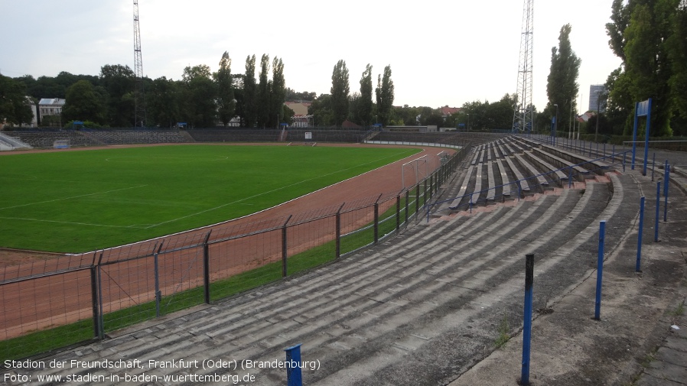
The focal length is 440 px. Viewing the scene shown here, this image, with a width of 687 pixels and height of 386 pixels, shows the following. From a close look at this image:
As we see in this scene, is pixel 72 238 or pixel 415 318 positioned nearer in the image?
pixel 415 318

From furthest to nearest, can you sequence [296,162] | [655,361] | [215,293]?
[296,162], [215,293], [655,361]

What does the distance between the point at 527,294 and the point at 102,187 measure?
32.2 meters

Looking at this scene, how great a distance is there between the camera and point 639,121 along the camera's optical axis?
41.1 metres

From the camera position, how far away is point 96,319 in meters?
7.70

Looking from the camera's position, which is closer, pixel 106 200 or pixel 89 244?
pixel 89 244

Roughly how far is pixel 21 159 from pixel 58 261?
47.6m

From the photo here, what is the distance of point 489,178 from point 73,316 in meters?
23.4

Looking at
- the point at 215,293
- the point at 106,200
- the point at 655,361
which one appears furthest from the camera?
the point at 106,200

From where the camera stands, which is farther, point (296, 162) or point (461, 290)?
point (296, 162)

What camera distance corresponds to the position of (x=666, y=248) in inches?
388

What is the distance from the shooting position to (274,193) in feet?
95.1

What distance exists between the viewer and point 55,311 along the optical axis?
11.1m

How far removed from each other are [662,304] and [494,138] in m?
71.8

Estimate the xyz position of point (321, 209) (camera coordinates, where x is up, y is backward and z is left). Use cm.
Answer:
(-91, -2373, 117)

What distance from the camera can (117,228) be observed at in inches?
771

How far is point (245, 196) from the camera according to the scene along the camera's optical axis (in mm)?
28000

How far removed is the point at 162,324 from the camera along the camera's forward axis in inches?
325

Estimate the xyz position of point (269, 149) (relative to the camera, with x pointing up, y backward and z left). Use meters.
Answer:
(7.08, -71.56, 11.98)

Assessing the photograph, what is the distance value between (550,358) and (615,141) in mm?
41531

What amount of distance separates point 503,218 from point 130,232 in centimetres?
1516

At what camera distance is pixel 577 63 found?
208 feet

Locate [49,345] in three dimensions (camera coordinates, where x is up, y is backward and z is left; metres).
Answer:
(-3.06, -8.83, 5.89)
